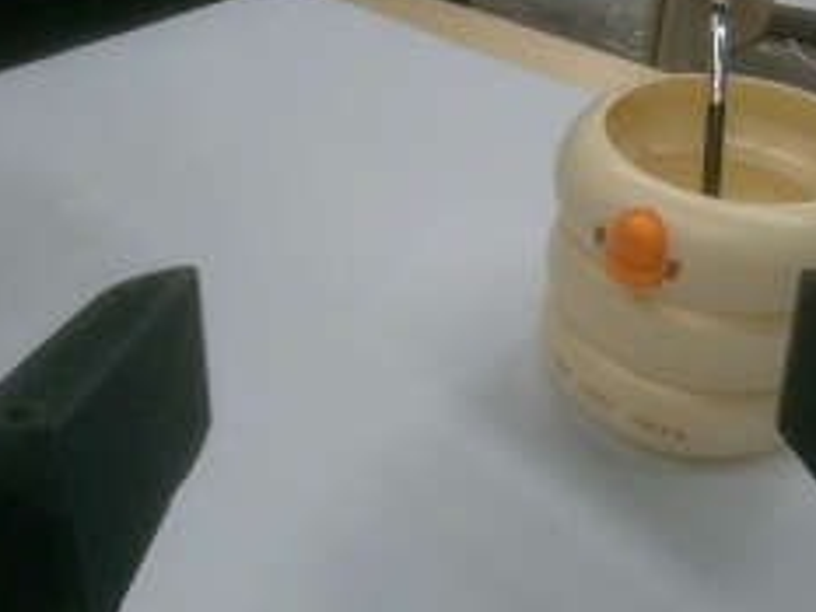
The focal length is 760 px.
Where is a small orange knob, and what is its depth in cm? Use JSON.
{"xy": [635, 246], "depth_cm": 20.4}
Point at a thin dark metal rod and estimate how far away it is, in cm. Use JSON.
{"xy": [716, 103], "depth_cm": 25.1}
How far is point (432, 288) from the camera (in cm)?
32.8
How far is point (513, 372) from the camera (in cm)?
28.8
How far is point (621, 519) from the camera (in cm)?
23.8
